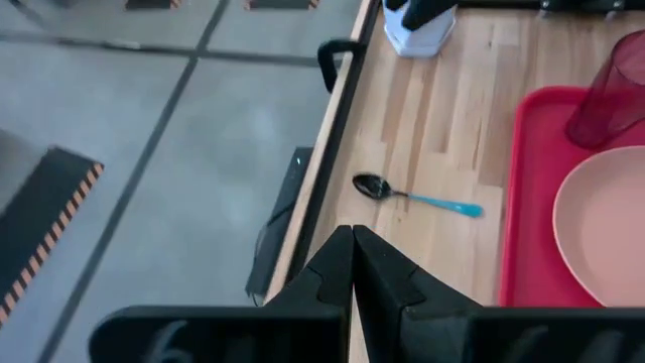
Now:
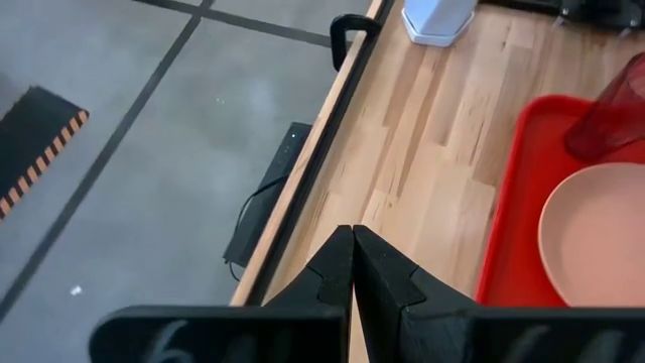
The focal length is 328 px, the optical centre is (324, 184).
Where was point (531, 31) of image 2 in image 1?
[515, 28]
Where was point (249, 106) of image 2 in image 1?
[253, 136]
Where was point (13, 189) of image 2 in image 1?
[40, 245]
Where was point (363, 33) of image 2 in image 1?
[350, 54]
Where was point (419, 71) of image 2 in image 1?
[409, 83]
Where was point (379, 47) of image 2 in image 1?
[367, 66]
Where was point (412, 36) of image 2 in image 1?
[398, 51]
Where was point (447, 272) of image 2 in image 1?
[466, 283]
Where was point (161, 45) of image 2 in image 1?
[164, 90]
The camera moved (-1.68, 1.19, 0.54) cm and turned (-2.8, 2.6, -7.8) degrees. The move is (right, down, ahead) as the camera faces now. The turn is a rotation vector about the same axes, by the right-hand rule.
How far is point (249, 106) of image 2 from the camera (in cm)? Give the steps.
Same point in image 1: (253, 136)
Lens distortion: small
Corrected for the turn = (253, 136) rotated by (2.8, -2.6, 7.8) degrees = (245, 109)
Parallax in x = 245 - 249 = -4 px, too small to triangulate
Estimated depth ≈ 167.4 cm
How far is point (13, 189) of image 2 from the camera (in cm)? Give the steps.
Same point in image 1: (40, 245)
Lens distortion: small
Corrected for the turn = (40, 245) rotated by (2.8, -2.6, 7.8) degrees = (10, 189)
Parallax in x = 10 - 13 = -3 px, too small to triangulate
Estimated depth ≈ 165.9 cm
